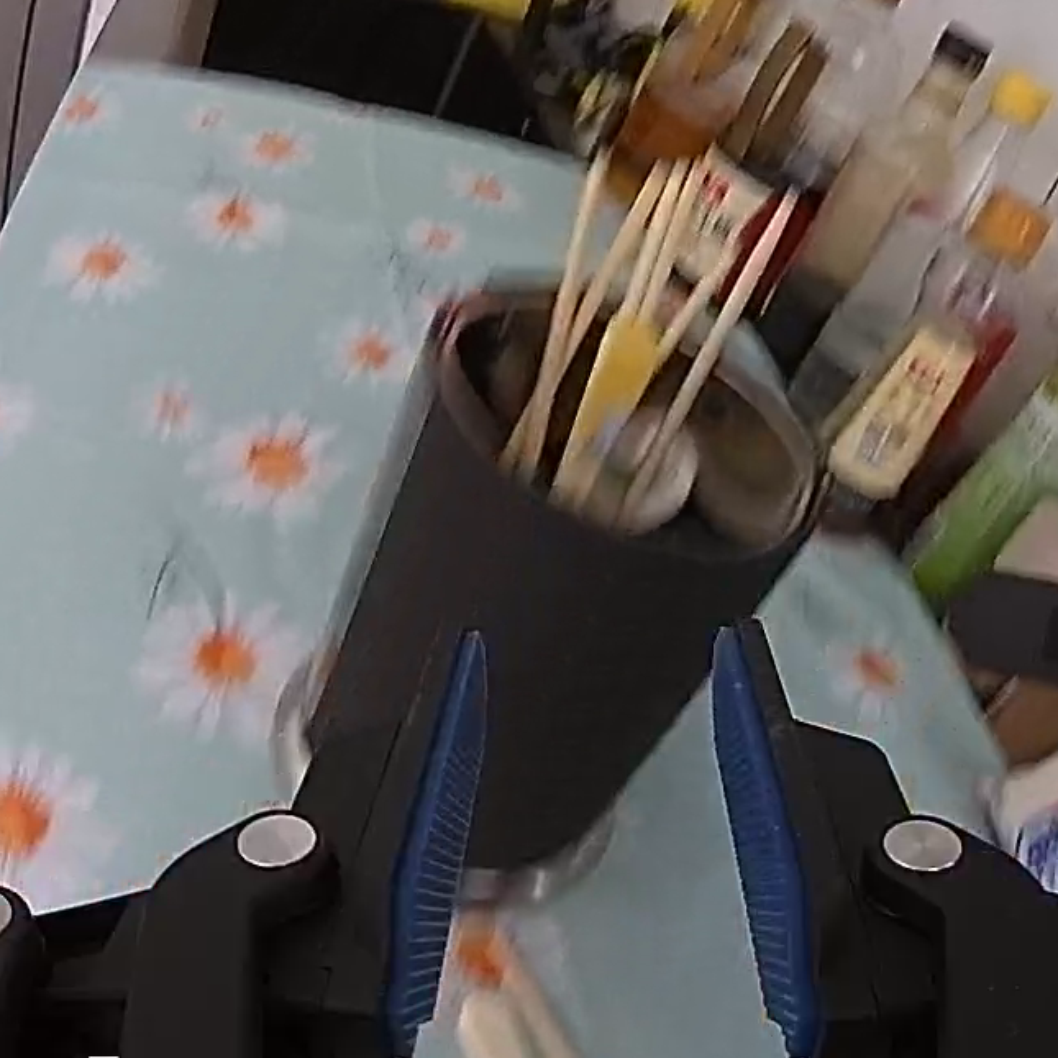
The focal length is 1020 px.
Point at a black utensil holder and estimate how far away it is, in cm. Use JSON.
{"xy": [596, 619], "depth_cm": 22.0}
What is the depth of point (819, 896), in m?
0.075
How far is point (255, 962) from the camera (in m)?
0.064
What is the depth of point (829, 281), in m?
0.627
